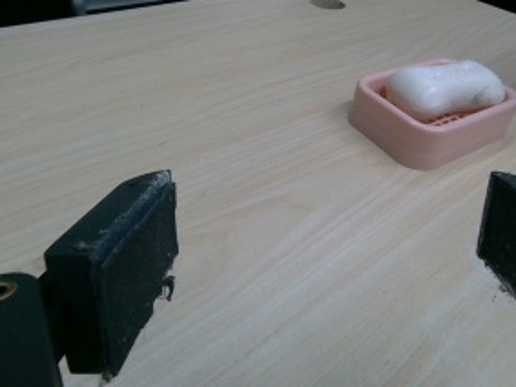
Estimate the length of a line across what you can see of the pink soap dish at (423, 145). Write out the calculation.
Physical size ≈ 13.1 cm
Edges: (351, 111), (506, 134)
Size in pixels = √((506 - 351)² + (134 - 111)²) = 157 px
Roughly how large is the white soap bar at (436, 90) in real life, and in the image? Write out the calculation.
Physical size ≈ 9.1 cm
Edges: (387, 96), (501, 84)
Size in pixels = √((501 - 387)² + (96 - 84)²) = 115 px
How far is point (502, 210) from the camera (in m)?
0.089
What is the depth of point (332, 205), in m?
0.251
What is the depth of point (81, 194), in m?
0.236
